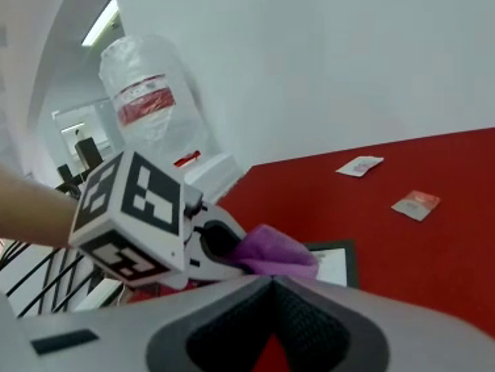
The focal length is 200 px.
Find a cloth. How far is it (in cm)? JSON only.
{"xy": [267, 251], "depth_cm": 22.0}
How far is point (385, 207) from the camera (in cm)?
32.7
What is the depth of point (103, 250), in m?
0.106
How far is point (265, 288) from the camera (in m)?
0.095
